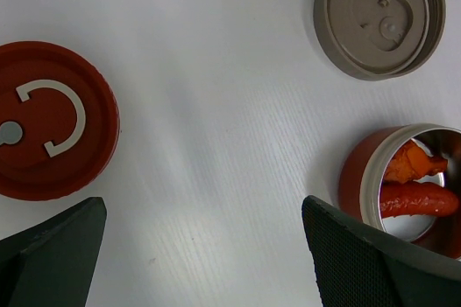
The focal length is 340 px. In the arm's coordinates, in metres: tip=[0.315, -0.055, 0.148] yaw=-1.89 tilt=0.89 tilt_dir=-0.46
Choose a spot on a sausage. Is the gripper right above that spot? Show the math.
Sausage: pixel (413, 198)
Going straight down, the gripper lands at: (174, 186)
Gap right in the picture ~ 0.193 m
Gap up in the picture ~ -0.010 m
Picture right, in the arm's axes = (cos(yaw), sin(yaw)) = (cos(-1.89), sin(-1.89)) = (-0.314, -0.949)
Picture up, in the arm's axes = (-sin(yaw), cos(yaw)) = (0.949, -0.314)
Move = gap right * picture right + gap up * picture up = 0.193 * (-0.314, -0.949) + (-0.010) * (0.949, -0.314) = (-0.070, -0.180) m
Target = tip + move = (0.315, -0.055) + (-0.070, -0.180) = (0.245, -0.235) m
Length of the move = sqrt((-0.070)**2 + (-0.180)**2) = 0.193 m
Lined up (within 0.02 m)? 0.193 >= 0.02, so no
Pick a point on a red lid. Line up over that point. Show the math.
Red lid: pixel (34, 119)
Going straight down, the gripper lands at: (174, 186)
Gap right in the picture ~ -0.102 m
Gap up in the picture ~ 0.051 m
Picture right, in the arm's axes = (cos(yaw), sin(yaw)) = (cos(-1.89), sin(-1.89)) = (-0.314, -0.949)
Picture up, in the arm's axes = (-sin(yaw), cos(yaw)) = (0.949, -0.314)
Move = gap right * picture right + gap up * picture up = -0.102 * (-0.314, -0.949) + 0.051 * (0.949, -0.314) = (0.080, 0.081) m
Target = tip + move = (0.315, -0.055) + (0.080, 0.081) = (0.395, 0.026) m
Length of the move = sqrt(0.080**2 + 0.081**2) = 0.114 m
Already lined up (within 0.02 m)? 0.114 >= 0.02, so no
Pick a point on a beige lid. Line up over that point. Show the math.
Beige lid: pixel (379, 3)
Going straight down, the gripper lands at: (174, 186)
Gap right in the picture ~ 0.181 m
Gap up in the picture ~ 0.160 m
Picture right, in the arm's axes = (cos(yaw), sin(yaw)) = (cos(-1.89), sin(-1.89)) = (-0.314, -0.949)
Picture up, in the arm's axes = (-sin(yaw), cos(yaw)) = (0.949, -0.314)
Move = gap right * picture right + gap up * picture up = 0.181 * (-0.314, -0.949) + 0.160 * (0.949, -0.314) = (0.095, -0.222) m
Target = tip + move = (0.315, -0.055) + (0.095, -0.222) = (0.410, -0.277) m
Length of the move = sqrt(0.095**2 + (-0.222)**2) = 0.241 m
Already lined up (within 0.02 m)? 0.241 >= 0.02, so no
